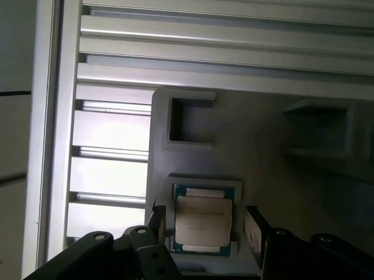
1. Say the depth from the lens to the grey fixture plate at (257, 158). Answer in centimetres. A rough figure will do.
19 cm
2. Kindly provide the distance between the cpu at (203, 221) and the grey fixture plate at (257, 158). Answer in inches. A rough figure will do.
3 in
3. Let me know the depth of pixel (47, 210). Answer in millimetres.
200 mm
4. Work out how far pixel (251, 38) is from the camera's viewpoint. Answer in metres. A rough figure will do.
0.19 m
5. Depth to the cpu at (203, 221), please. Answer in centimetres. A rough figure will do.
18 cm
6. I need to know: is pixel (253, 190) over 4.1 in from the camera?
yep
